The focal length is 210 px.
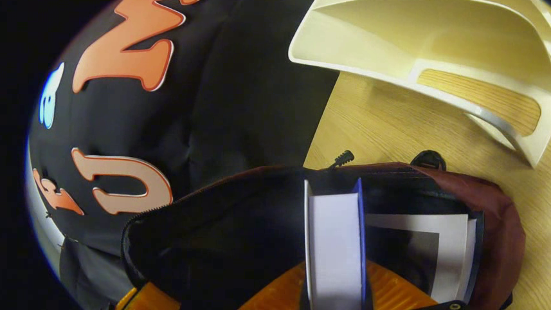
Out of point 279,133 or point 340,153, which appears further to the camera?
point 279,133

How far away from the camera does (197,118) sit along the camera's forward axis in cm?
43.0

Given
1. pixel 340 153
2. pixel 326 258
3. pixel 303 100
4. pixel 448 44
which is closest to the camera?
pixel 326 258

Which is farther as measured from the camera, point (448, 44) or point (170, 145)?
point (170, 145)

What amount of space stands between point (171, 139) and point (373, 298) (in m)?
0.481

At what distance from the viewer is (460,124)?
0.537 feet

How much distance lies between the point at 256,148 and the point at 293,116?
13.0cm

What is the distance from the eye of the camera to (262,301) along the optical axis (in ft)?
0.261

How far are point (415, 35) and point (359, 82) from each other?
0.688ft

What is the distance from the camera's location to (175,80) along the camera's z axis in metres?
0.362

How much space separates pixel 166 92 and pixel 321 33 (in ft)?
1.072

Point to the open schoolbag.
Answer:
[496, 242]

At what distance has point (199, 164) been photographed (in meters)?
0.495

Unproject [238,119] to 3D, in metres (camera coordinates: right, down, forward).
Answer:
(-0.086, -0.092, 0.463)

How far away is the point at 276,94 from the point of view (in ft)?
1.507

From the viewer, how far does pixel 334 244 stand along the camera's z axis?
0.331 ft

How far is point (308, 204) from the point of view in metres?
0.116

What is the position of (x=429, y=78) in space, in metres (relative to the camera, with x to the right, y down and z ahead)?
(0.191, -0.125, 0.199)
